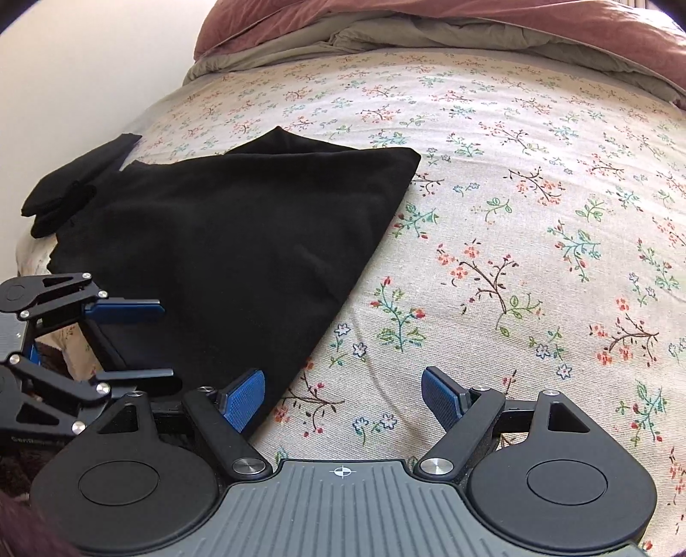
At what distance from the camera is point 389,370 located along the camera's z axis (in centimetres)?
17.4

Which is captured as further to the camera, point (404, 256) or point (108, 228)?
point (108, 228)

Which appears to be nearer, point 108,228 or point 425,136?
point 425,136

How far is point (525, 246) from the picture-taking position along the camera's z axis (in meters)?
0.194

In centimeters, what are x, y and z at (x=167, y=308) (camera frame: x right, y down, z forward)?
(-14.8, 1.1, 23.6)

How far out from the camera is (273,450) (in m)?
0.161

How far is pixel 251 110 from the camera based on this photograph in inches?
18.98

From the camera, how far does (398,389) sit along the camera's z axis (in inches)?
6.54

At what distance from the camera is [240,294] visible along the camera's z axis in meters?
0.224

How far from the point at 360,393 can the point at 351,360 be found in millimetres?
21

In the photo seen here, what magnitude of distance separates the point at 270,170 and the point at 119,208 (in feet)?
0.800

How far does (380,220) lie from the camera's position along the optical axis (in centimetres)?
23.0

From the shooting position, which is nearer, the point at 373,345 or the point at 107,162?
the point at 373,345

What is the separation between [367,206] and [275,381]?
14.6 centimetres

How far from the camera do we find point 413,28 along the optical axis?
49.5 cm

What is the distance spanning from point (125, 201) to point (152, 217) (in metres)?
0.118

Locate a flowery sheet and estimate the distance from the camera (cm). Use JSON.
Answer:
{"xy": [514, 257], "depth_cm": 19.1}

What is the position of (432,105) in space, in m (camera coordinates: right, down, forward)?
(0.108, -0.236, 0.334)
